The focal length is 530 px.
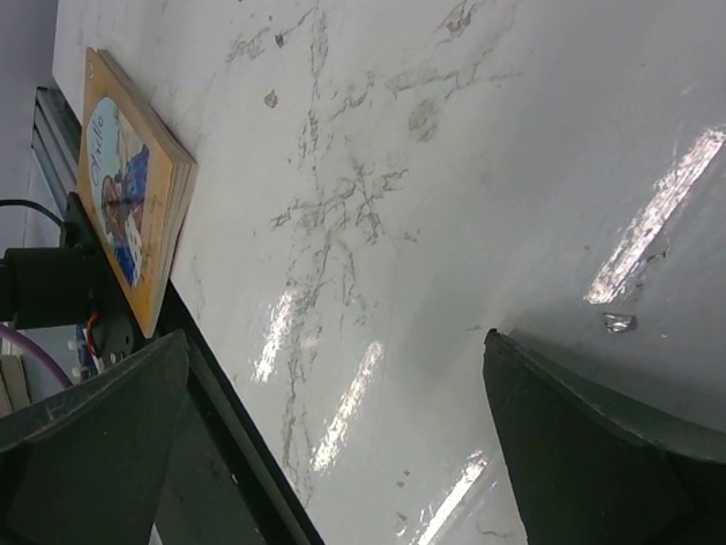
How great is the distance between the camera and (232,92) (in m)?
0.260

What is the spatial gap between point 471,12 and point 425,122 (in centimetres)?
3.4

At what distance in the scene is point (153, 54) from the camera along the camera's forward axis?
335 millimetres

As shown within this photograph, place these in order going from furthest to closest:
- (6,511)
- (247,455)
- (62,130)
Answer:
(62,130)
(247,455)
(6,511)

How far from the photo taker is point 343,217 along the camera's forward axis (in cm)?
20.2

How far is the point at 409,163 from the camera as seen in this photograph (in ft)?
0.576

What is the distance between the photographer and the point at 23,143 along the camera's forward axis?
0.618 metres

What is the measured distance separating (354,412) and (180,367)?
0.265 feet

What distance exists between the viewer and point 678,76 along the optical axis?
0.383ft

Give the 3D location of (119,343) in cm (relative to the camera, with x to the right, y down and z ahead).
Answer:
(-17.7, 5.1, 37.4)

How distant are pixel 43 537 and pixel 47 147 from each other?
1.967 feet

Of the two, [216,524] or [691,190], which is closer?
[691,190]

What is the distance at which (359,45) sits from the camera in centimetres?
19.1

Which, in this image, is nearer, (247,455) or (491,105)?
(491,105)

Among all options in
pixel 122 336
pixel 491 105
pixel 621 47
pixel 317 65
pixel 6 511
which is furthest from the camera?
pixel 122 336

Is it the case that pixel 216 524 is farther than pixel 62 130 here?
No

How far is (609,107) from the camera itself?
0.128m

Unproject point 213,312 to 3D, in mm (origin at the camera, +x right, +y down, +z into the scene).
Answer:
(-82, 22, 285)

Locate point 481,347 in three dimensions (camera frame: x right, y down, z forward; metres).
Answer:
(0.035, 0.022, 0.158)

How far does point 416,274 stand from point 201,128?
0.570 feet

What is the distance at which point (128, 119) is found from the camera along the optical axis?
1.111ft

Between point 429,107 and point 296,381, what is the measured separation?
0.128 meters

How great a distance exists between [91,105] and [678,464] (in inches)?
17.86
